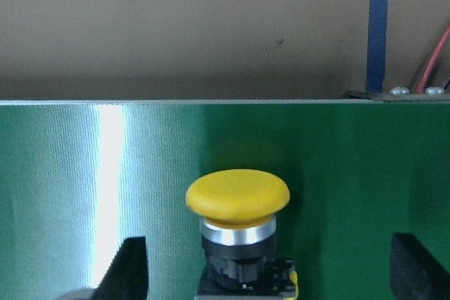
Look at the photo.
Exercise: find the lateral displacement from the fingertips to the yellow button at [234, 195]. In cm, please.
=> Left 1.3 centimeters
